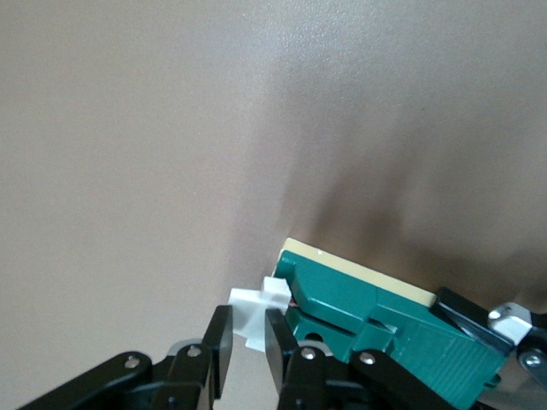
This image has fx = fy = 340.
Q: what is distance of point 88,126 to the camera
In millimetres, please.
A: 202 millimetres
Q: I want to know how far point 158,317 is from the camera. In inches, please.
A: 9.2 inches
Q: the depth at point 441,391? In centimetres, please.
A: 17.2 centimetres
